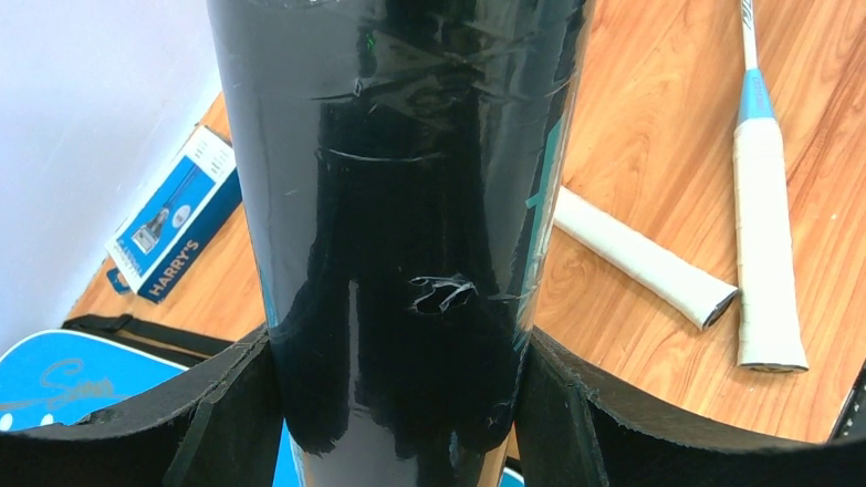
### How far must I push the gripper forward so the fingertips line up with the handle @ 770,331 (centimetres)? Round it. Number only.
6

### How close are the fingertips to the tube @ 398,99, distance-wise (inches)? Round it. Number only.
3

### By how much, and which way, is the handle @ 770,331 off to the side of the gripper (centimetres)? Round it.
right: 20

